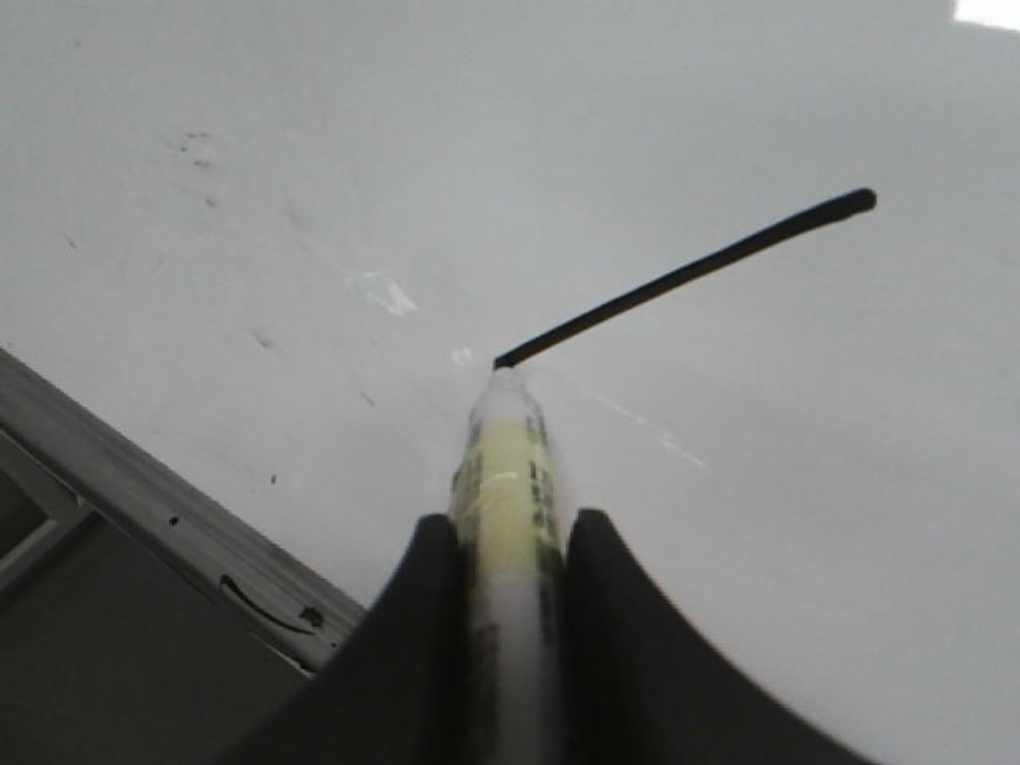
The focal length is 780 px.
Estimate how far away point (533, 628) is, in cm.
9.1
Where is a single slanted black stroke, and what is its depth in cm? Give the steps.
Pixel: (686, 276)
Opposite edges: (494, 360), (875, 193)
Size in the image = √((875 − 494)² + (360 − 193)²) = 416 px
Actual size ≈ 8.7 cm
Depth = focal length × actual size ÷ size in the image = 780 × 8.7 ÷ 416 = 16.3 cm
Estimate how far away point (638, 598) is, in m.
0.089
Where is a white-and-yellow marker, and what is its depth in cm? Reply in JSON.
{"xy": [507, 462], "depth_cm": 12.8}
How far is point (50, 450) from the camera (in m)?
0.242
